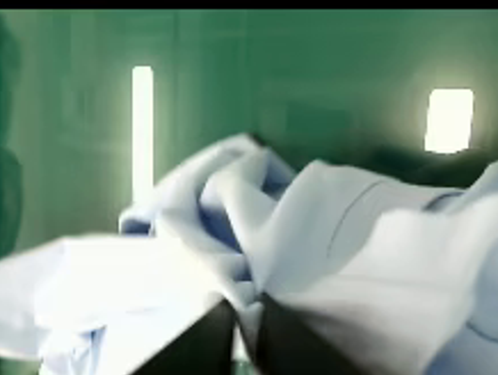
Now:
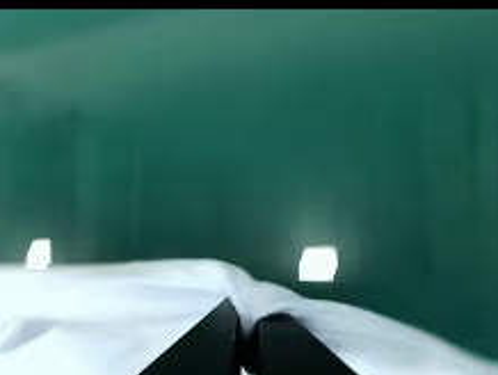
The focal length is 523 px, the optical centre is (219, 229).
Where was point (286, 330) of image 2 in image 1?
on the gripper
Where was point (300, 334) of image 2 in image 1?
on the gripper
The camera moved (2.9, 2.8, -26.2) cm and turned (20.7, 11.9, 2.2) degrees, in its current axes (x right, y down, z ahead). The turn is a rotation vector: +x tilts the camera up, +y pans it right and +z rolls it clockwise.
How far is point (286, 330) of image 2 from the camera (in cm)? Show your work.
In image 1: it moves with the camera, so can't triangulate
Depth by eye: about 13.6 cm
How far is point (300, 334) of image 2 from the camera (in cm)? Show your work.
In image 1: it moves with the camera, so can't triangulate
Depth by eye: about 13.4 cm
